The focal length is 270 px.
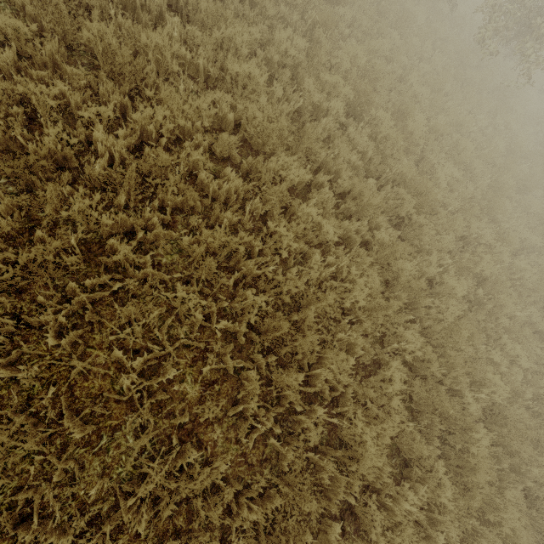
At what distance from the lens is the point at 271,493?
3.04 metres

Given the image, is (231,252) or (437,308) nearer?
(231,252)

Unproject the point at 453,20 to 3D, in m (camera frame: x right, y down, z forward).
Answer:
(7.62, -10.54, 11.41)

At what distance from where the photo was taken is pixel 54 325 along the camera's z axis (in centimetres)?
267

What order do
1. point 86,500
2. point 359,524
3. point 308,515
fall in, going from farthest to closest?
1. point 359,524
2. point 308,515
3. point 86,500

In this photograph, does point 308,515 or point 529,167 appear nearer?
point 308,515

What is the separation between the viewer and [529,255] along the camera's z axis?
25.3ft

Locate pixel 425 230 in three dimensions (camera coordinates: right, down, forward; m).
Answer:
(3.01, -0.81, 5.34)

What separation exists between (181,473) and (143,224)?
107 inches

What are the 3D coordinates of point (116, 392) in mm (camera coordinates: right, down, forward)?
(-1604, 1244, 2812)

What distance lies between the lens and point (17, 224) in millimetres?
2854

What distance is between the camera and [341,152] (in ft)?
16.7

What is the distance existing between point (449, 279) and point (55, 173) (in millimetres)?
6700

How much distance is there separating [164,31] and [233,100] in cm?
127

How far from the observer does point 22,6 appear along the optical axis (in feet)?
11.8

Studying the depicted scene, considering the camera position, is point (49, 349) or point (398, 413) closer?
point (49, 349)

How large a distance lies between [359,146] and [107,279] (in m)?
5.34

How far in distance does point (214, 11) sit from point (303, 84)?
6.29 ft

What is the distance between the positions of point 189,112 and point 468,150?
726cm

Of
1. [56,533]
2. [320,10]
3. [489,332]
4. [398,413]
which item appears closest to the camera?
[56,533]

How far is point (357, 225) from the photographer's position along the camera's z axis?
191 inches

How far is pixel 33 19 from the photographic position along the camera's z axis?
356 cm

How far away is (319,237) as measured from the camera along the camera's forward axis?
448 centimetres
